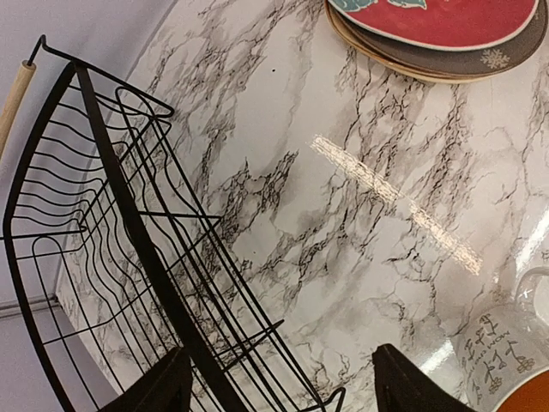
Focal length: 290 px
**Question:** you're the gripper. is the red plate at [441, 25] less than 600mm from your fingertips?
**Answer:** yes

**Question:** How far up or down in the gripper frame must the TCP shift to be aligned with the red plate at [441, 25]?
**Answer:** up by 153mm

